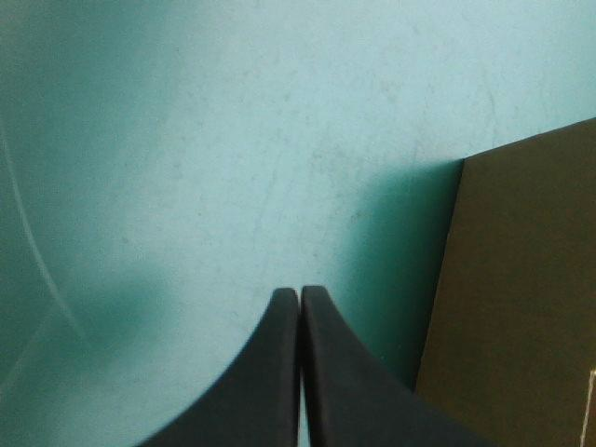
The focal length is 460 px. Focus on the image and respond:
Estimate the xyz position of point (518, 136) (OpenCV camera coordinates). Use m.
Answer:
(0.169, -0.049, 0.351)

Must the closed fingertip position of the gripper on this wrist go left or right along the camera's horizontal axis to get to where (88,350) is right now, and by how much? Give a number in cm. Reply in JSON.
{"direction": "left", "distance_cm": 9.0}

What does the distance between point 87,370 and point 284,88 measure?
171 millimetres

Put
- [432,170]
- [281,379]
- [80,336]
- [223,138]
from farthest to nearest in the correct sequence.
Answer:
[432,170]
[223,138]
[80,336]
[281,379]

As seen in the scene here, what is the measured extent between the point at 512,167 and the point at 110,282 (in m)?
0.224

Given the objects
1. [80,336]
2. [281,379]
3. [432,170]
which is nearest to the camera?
[281,379]

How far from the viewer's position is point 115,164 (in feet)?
0.700

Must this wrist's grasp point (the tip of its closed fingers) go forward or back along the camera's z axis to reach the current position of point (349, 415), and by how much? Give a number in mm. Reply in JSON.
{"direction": "back", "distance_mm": 55}

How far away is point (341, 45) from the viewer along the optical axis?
0.931 ft

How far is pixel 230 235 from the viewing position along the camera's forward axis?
23.5cm

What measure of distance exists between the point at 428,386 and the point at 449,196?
4.75 inches

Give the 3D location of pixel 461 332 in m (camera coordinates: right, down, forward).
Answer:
(0.092, 0.073, 0.257)

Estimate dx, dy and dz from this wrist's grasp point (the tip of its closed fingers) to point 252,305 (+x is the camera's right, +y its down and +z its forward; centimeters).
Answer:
(-2.3, 2.3, 11.6)

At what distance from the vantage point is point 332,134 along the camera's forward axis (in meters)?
0.273

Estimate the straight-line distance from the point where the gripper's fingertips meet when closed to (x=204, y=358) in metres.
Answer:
0.119

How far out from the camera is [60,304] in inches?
7.73

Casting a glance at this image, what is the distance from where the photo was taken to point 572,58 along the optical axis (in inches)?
15.67

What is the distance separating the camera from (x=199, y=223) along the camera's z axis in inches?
8.99

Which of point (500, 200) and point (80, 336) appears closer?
point (80, 336)

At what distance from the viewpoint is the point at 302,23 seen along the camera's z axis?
27.2 centimetres

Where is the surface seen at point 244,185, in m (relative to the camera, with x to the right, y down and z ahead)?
(-0.026, -0.008, 0.242)

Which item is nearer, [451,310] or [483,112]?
[451,310]

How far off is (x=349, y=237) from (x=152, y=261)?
0.369 feet

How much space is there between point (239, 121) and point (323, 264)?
91mm

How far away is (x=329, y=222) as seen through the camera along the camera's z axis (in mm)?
264

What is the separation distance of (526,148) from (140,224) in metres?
0.212
